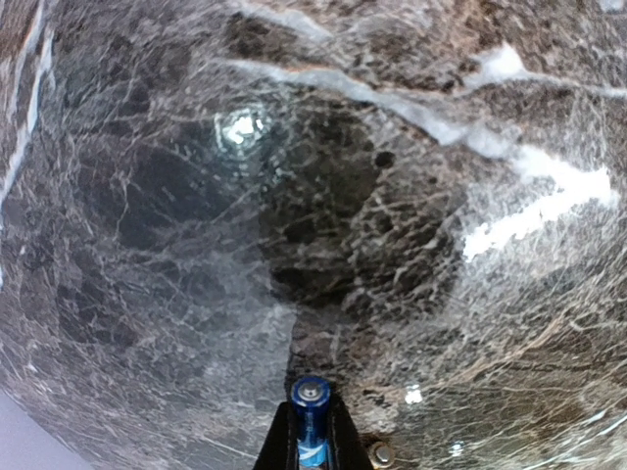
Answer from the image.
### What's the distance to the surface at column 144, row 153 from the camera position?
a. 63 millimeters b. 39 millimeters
a

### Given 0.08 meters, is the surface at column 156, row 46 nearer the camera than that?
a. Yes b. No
a

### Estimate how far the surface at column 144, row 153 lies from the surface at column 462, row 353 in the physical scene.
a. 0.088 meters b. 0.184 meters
a

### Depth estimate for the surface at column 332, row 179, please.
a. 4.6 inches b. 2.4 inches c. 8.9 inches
b

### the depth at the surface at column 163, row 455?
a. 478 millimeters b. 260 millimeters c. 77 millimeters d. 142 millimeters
d

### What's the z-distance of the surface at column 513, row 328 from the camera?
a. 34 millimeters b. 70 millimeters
b

